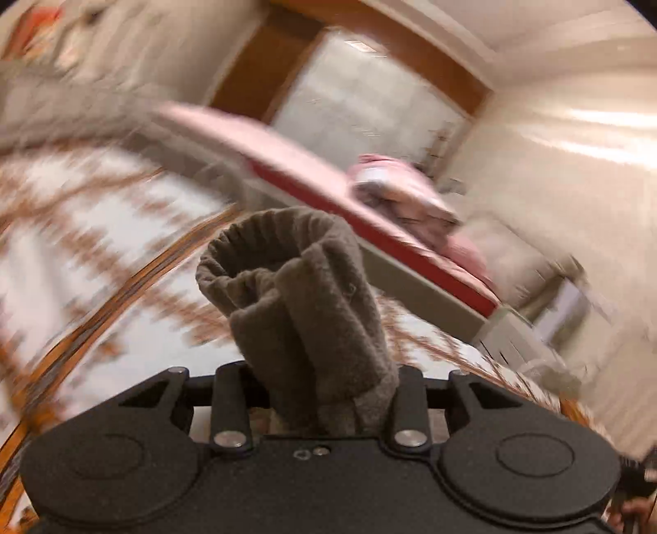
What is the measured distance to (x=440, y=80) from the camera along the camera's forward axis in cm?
308.9

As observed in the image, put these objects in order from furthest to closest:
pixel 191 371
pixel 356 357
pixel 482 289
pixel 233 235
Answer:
1. pixel 482 289
2. pixel 191 371
3. pixel 233 235
4. pixel 356 357

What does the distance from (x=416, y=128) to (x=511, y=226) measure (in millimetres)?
2223

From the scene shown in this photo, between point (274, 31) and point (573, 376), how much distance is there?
15.133 feet

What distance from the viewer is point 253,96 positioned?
3436mm

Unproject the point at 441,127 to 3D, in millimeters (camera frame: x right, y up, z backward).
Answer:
(1528, 1942, -3351)

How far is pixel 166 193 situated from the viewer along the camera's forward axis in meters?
0.517

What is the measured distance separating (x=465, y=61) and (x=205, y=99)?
139.34 inches

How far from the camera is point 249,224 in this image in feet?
0.411

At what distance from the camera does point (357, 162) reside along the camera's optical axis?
11.538 ft

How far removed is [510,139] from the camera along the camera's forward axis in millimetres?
2420

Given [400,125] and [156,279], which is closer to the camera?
[156,279]

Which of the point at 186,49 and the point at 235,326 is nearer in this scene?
the point at 235,326

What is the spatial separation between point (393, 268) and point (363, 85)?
3.072 metres

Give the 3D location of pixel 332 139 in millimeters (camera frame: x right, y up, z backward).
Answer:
(135, 1708, -3461)

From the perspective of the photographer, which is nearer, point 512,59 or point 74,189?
point 74,189

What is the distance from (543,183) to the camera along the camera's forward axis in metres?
1.803

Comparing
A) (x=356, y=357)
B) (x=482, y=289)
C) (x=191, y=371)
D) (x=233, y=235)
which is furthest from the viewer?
(x=482, y=289)

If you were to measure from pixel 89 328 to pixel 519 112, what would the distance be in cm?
366.8

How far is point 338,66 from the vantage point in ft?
10.138

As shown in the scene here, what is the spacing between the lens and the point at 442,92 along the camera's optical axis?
316.0cm

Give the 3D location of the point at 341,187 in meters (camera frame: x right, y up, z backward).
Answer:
(0.099, 0.460, -1.468)

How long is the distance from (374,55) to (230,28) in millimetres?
1816
